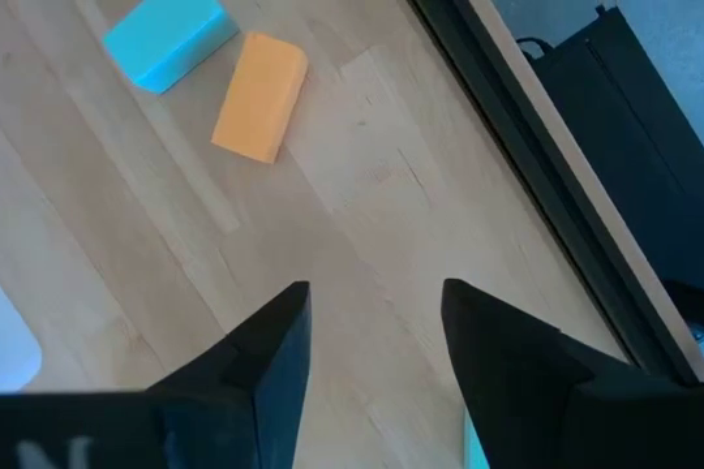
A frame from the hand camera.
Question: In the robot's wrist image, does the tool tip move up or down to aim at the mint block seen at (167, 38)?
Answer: Up from the camera's view.

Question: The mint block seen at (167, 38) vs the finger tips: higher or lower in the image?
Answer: In the image, the mint block seen at (167, 38) appears higher than the finger tips.

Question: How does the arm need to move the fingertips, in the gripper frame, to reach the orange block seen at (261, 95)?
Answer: The fingertips need to go 2 inches left, 2 inches up and 5 inches forward.

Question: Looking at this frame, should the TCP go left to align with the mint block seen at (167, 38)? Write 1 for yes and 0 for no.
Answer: 1

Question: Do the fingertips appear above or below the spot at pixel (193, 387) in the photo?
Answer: The fingertips appear above the spot at pixel (193, 387) in the photo.

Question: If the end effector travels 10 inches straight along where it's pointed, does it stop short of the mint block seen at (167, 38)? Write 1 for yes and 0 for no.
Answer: 0

